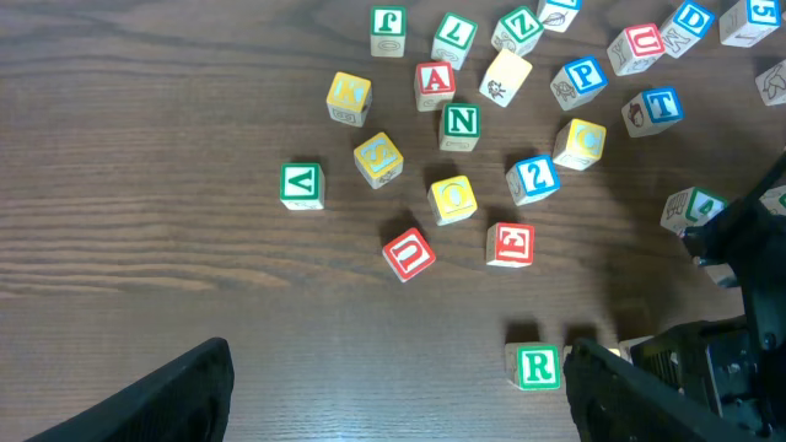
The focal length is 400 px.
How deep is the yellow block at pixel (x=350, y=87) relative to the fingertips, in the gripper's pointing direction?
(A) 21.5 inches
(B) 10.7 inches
B
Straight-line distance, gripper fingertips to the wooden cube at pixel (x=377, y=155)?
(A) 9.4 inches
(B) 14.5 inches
A
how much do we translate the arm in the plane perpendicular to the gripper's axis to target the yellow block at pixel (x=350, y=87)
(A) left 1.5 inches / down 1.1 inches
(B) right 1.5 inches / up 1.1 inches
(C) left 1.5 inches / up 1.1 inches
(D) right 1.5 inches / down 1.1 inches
C
